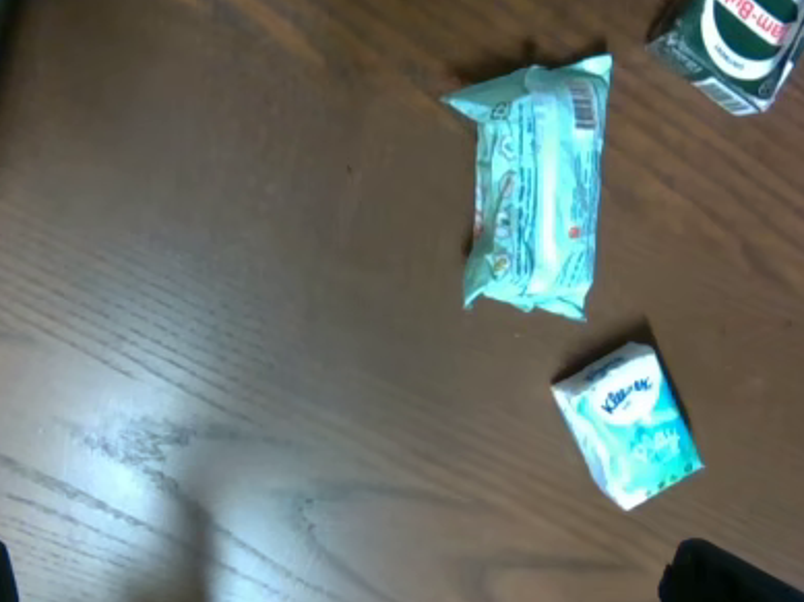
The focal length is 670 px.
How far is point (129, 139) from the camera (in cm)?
32.2
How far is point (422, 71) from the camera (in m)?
0.325
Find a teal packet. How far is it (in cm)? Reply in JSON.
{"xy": [536, 187], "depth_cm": 30.7}
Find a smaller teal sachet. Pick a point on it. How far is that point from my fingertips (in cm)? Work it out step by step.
Where the fingertips would meet: pixel (327, 580), depth ~ 9.5 cm
Smaller teal sachet: pixel (629, 425), depth ~ 34.1 cm
Forward = object depth - fingertip depth = 34.1 - 9.5 = 24.6 cm
Right of the fingertips ~ 15.1 cm
Down from the fingertips ~ 0.8 cm
Total distance = sqrt(forward**2 + right**2 + down**2) = sqrt(24.6**2 + 15.1**2 + 0.8**2) = 28.9 cm
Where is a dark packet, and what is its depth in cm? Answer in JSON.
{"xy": [743, 29], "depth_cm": 30.7}
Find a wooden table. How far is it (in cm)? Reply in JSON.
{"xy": [184, 280], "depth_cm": 33.9}
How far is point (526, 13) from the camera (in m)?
0.323
